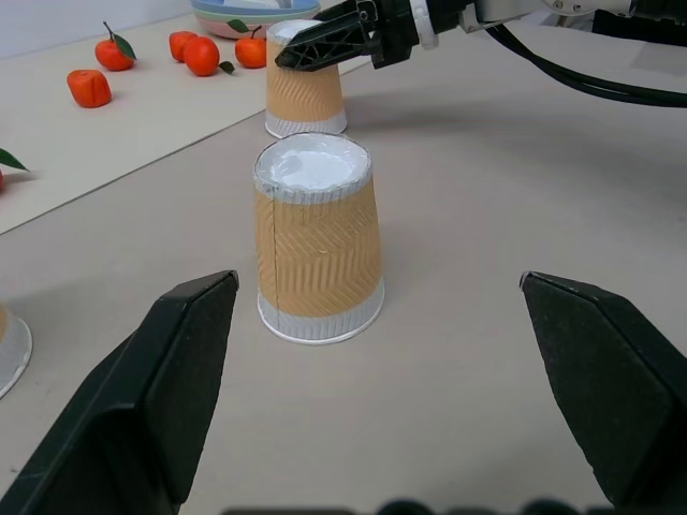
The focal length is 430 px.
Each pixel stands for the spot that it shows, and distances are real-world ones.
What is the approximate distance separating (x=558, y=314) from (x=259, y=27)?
25.09 inches

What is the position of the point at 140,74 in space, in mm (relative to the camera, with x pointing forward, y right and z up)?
(522, -253, 227)

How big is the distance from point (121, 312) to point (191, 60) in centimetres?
37.4

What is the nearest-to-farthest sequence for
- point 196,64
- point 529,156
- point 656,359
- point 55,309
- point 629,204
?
point 656,359 → point 55,309 → point 629,204 → point 529,156 → point 196,64

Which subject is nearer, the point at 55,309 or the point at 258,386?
the point at 258,386

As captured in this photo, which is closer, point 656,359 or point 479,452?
point 656,359

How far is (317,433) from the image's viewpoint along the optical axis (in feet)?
0.607

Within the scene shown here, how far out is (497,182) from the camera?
329 millimetres

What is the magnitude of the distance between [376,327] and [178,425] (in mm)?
167

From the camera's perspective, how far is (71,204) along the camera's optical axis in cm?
31.6

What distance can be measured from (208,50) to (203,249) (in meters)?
0.331

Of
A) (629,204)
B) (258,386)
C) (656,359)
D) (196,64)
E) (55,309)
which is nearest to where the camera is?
(656,359)

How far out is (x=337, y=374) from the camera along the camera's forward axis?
0.681ft

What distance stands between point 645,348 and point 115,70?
62.1 centimetres

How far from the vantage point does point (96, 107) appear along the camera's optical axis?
447mm

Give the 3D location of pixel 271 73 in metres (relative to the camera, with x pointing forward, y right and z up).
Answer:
(0.351, -0.061, 0.153)

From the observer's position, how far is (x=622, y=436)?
6.8cm

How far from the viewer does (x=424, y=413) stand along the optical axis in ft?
0.626

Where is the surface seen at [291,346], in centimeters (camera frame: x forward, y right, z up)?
(22.1, -2.7, -4.6)

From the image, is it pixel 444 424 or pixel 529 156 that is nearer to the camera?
pixel 444 424

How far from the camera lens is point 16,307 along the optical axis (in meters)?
0.242

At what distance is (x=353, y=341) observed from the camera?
0.222m

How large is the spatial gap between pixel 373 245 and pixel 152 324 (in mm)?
149
